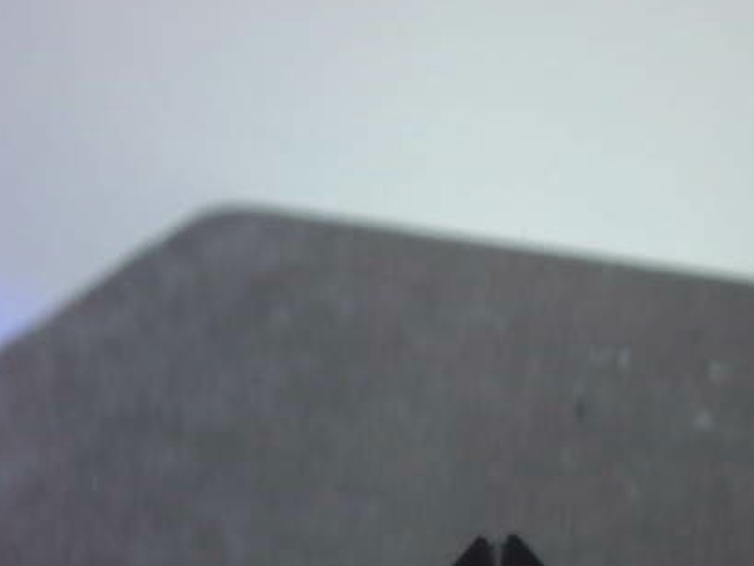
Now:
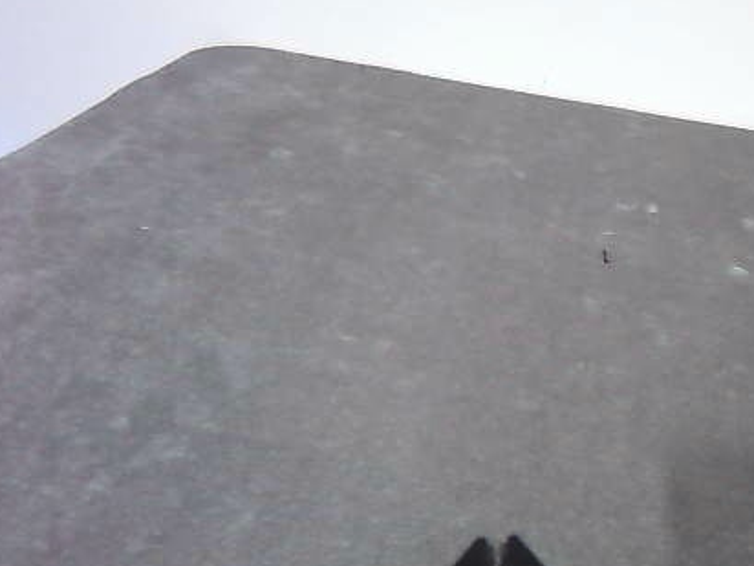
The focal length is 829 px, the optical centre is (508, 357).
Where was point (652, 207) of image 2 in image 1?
[624, 357]
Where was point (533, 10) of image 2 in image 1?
[512, 173]
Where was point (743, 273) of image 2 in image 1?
[709, 423]
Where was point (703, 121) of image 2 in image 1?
[672, 268]
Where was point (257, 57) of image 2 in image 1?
[258, 218]
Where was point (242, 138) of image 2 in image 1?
[244, 301]
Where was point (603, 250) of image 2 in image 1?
[578, 402]
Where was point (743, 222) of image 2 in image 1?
[709, 369]
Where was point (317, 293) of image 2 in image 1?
[312, 457]
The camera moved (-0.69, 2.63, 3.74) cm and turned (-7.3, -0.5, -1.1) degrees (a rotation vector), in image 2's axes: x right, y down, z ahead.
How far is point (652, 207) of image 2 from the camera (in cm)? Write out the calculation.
Match in image 1: (624, 357)
Lens distortion: small
Without the rotation = (624, 357) rotated by (7.3, 0.5, 1.1) degrees = (633, 253)
Parallax in y = 253 - 207 = 46 px
Pixels from centre = 253 - 357 = -104 px
Depth = (focal length * move down - pixels from centre * move ahead) / parallax = (829 * 2.63 - (-104) * 3.74) / 46 = (2180.27 - (-388.96)) / 46 = 2569.23 / 46 = 55.9 cm
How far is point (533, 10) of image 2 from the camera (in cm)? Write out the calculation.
Match in image 1: (512, 173)
Lens distortion: small
Without the rotation = (512, 173) rotated by (7.3, 0.5, 1.1) degrees = (524, 58)
Parallax in y = 58 - 10 = 48 px
Pixels from centre = 58 - 357 = -299 px
Depth = (focal length * move down - pixels from centre * move ahead) / parallax = (829 * 2.63 - (-299) * 3.74) / 48 = (2180.27 - (-1118.26)) / 48 = 3298.53 / 48 = 68.7 cm
